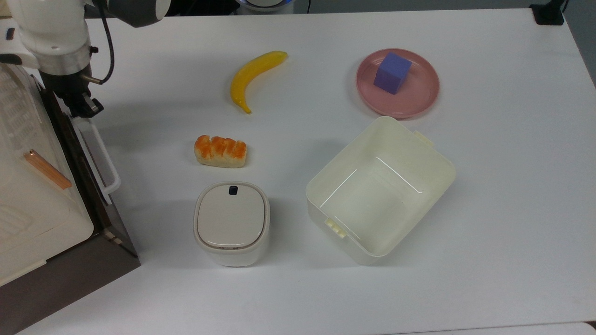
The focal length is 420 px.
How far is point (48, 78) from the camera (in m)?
0.634
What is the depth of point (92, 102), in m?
0.702
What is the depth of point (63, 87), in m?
0.647
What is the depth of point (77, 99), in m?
0.694
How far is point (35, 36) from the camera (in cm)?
54.2
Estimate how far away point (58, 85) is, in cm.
64.2
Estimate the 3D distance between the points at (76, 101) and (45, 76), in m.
0.078
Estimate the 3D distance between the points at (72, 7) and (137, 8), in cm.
8.0
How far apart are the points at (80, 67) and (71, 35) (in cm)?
6.6
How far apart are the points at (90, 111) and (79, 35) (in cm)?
15.9
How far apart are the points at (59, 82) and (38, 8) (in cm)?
16.1
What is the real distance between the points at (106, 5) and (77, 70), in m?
0.111
